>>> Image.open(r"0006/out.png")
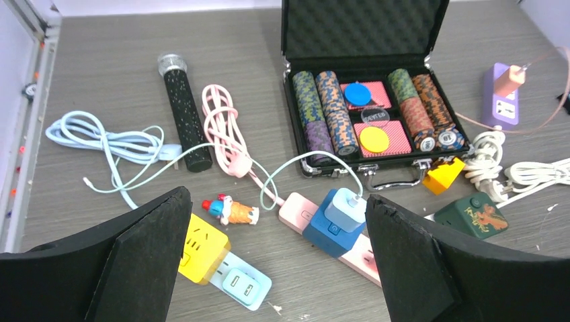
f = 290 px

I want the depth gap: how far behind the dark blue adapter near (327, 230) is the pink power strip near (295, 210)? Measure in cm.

6.8 cm

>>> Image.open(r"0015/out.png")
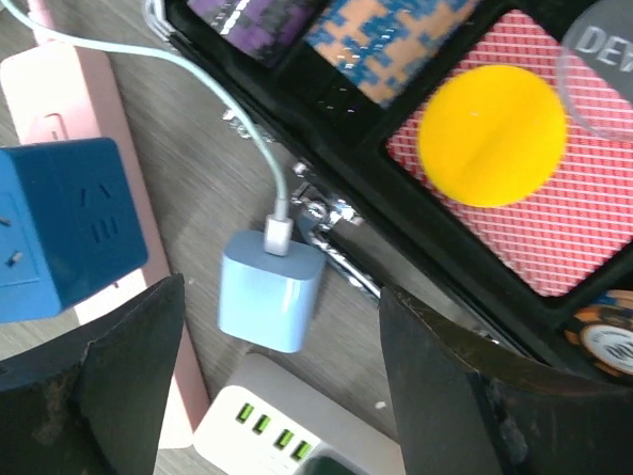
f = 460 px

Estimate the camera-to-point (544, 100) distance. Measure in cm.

16.1 cm

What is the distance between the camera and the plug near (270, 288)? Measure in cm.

19.1 cm

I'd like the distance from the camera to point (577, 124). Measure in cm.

16.5 cm

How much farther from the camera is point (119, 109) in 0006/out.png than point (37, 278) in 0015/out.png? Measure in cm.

34.5 cm

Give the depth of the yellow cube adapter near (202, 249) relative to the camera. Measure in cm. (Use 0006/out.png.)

32.2 cm

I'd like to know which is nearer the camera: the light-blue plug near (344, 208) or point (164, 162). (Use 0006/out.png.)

the light-blue plug near (344, 208)

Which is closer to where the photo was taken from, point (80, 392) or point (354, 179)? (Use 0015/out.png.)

point (80, 392)

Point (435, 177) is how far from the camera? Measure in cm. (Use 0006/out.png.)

46.2 cm

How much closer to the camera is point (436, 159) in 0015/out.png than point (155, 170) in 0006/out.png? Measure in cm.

27.8 cm

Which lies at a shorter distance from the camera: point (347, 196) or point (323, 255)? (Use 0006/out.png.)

point (347, 196)

